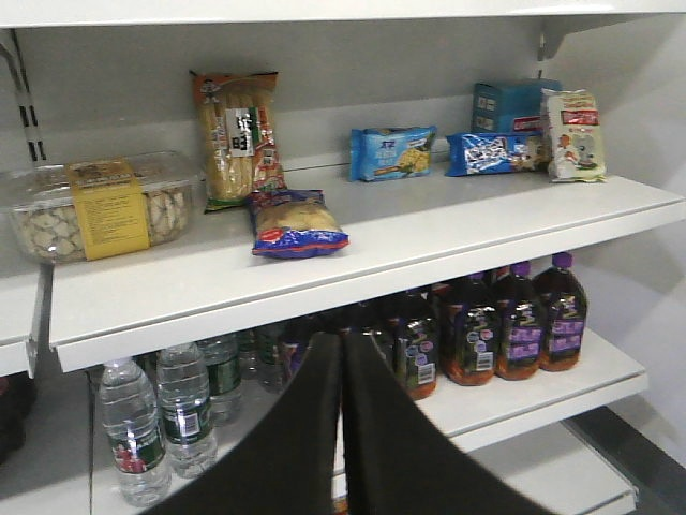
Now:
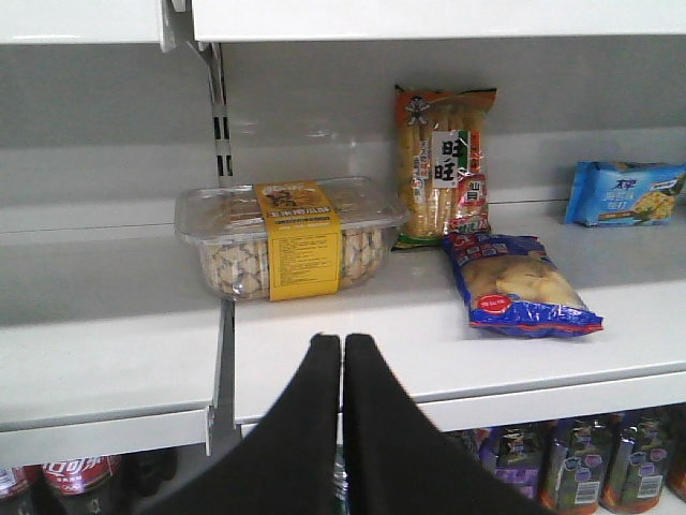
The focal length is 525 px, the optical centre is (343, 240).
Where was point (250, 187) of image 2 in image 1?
[61, 166]
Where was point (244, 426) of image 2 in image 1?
[59, 347]
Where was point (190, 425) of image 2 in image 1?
[10, 357]
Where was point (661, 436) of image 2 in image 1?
[426, 330]
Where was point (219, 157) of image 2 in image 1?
[30, 143]
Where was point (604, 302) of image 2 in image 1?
[364, 230]
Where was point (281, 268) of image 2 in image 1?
[91, 228]
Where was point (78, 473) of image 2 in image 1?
out of view
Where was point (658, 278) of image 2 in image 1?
[408, 211]
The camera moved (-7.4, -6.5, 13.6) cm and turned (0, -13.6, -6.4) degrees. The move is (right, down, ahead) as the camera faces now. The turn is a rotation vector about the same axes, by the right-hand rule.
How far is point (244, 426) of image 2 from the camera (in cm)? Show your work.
In image 1: (59, 347)
Lens distortion: small
Corrected for the turn = (59, 347) rotated by (0, 13.6, 6.4) degrees = (195, 314)
Disparity in y = 314 - 426 = -112 px
Pixels from centre = 314 - 240 = 74 px
Depth = (focal length * move down - pixels from centre * move ahead) / disparity = (525 * (-6.5) - 74 * 13.6) / (-112) = (-3412.5 - 1006.4) / (-112) = -4418.9 / (-112) = 39.5 cm
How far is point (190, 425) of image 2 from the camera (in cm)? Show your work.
In image 1: (10, 357)
Lens distortion: small
Corrected for the turn = (10, 357) rotated by (0, 13.6, 6.4) degrees = (155, 317)
Disparity in y = 317 - 425 = -108 px
Pixels from centre = 317 - 240 = 77 px
Depth = (focal length * move down - pixels from centre * move ahead) / disparity = (525 * (-6.5) - 77 * 13.6) / (-108) = (-3412.5 - 1047.2) / (-108) = -4459.7 / (-108) = 41.3 cm
